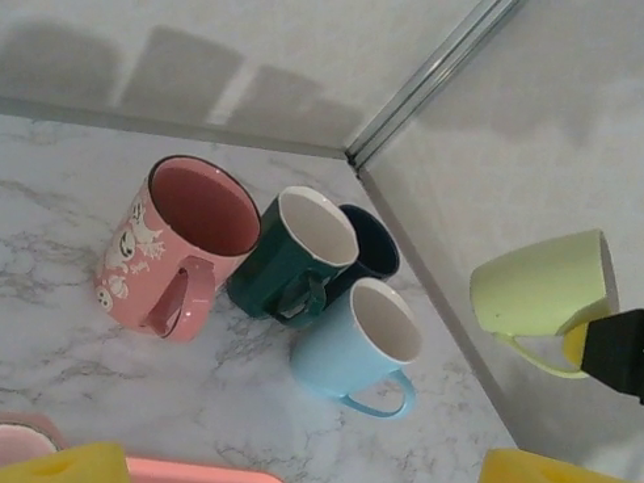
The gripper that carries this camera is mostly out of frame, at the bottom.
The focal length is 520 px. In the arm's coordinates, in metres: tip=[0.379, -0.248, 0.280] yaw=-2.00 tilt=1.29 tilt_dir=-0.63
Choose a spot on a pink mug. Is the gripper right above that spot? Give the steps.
Pink mug: at (177, 243)
Spot straight below the gripper: below the picture
Error right in the picture ≈ 0.005 m
Error up in the picture ≈ 0.205 m
Picture right, in the arm's axes = (cos(yaw), sin(yaw)) = (cos(-2.00), sin(-2.00)) = (-0.416, -0.909)
Picture up, in the arm's axes = (-sin(yaw), cos(yaw)) = (0.909, -0.416)
Move = error right · picture right + error up · picture up = 0.005 · (-0.416, -0.909) + 0.205 · (0.909, -0.416) = (0.184, -0.090) m
New position = tip + move = (0.379, -0.248) + (0.184, -0.090) = (0.563, -0.338) m
Distance to move = √(0.184² + (-0.090)²) = 0.205 m
Lined up (within 0.02 m)? 0.205 ≥ 0.02, so no
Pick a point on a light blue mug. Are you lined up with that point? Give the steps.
Light blue mug: at (361, 341)
Spot straight below the gripper: below the picture
Error right in the picture ≈ 0.172 m
Error up in the picture ≈ 0.213 m
Picture right, in the arm's axes = (cos(yaw), sin(yaw)) = (cos(-2.00), sin(-2.00)) = (-0.416, -0.909)
Picture up, in the arm's axes = (-sin(yaw), cos(yaw)) = (0.909, -0.416)
Move = error right · picture right + error up · picture up = 0.172 · (-0.416, -0.909) + 0.213 · (0.909, -0.416) = (0.122, -0.245) m
New position = tip + move = (0.379, -0.248) + (0.122, -0.245) = (0.501, -0.493) m
Distance to move = √(0.122² + (-0.245)²) = 0.274 m
Lined up (within 0.02 m)? 0.274 ≥ 0.02, so no
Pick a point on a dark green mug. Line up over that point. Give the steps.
Dark green mug: at (302, 256)
Spot straight below the gripper: below the picture
Error right in the picture ≈ 0.106 m
Error up in the picture ≈ 0.262 m
Picture right, in the arm's axes = (cos(yaw), sin(yaw)) = (cos(-2.00), sin(-2.00)) = (-0.416, -0.909)
Picture up, in the arm's axes = (-sin(yaw), cos(yaw)) = (0.909, -0.416)
Move = error right · picture right + error up · picture up = 0.106 · (-0.416, -0.909) + 0.262 · (0.909, -0.416) = (0.194, -0.205) m
New position = tip + move = (0.379, -0.248) + (0.194, -0.205) = (0.573, -0.453) m
Distance to move = √(0.194² + (-0.205)²) = 0.282 m
Lined up to begin with (within 0.02 m)? 0.282 ≥ 0.02, so no
